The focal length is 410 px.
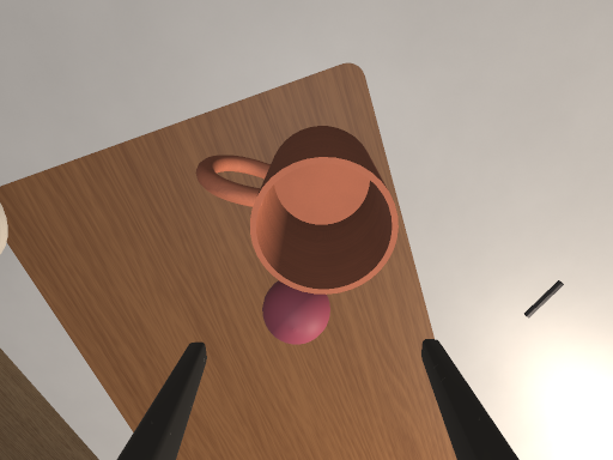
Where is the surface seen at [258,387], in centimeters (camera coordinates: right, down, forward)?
(-4.2, 13.5, 35.4)

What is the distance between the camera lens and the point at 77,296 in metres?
0.323

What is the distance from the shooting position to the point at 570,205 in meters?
0.286

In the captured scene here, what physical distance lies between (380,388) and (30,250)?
0.298 meters

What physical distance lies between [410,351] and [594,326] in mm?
144

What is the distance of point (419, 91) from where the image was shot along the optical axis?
260 millimetres

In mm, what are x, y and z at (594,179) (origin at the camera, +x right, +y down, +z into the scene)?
(194, -34, 278)

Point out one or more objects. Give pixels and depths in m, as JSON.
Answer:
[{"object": "ball", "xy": [295, 314], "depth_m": 0.271}, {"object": "mug", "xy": [314, 210], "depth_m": 0.287}]

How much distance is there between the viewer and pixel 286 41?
0.821 ft

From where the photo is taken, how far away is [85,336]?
0.338m

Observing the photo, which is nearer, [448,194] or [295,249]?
[295,249]

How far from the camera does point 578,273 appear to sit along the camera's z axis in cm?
30.6

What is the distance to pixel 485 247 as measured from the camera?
299 mm

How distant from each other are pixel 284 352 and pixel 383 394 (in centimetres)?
9.5

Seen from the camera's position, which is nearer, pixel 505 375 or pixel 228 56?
pixel 228 56

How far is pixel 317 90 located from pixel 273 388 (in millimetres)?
246

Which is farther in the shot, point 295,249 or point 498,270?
point 498,270

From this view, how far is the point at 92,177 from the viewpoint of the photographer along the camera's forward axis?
0.938 feet
